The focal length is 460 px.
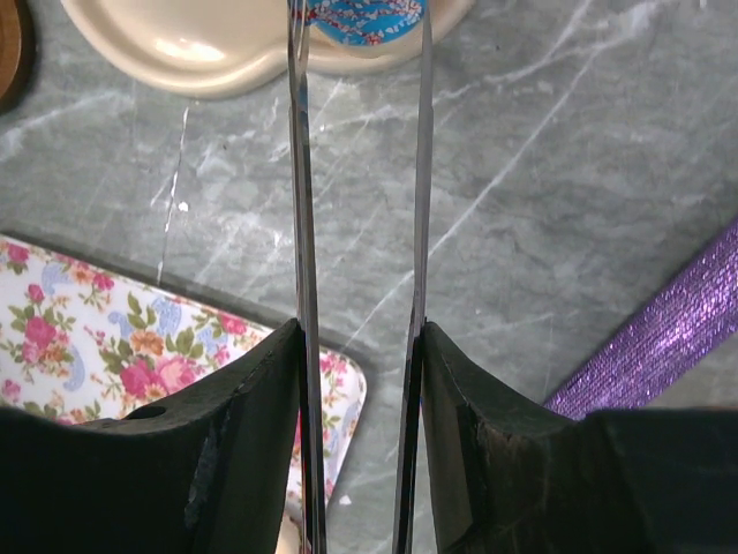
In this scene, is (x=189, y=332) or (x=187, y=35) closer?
(x=187, y=35)

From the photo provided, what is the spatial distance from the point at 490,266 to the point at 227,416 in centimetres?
22.9

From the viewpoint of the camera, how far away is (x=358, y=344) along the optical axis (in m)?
0.306

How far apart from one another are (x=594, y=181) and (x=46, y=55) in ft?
1.113

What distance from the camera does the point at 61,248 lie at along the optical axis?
1.026 feet

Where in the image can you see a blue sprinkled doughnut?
(359,13)

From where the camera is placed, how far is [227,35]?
0.830 ft

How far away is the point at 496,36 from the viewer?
9.66 inches

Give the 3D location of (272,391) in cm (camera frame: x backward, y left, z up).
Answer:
(-8.9, 2.1, -2.3)

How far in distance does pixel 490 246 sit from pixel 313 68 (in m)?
0.147

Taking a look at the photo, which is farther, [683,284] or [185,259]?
[185,259]

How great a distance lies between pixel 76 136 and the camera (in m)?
0.289

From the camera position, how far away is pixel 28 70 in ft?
0.906

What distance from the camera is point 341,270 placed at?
293 millimetres

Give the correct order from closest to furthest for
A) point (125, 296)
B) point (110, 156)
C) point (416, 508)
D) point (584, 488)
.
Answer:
1. point (584, 488)
2. point (416, 508)
3. point (110, 156)
4. point (125, 296)

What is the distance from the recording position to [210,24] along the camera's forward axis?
9.96 inches

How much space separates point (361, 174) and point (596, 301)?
165 mm

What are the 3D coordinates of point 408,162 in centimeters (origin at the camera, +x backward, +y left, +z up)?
(-26.9, -1.8, 6.7)
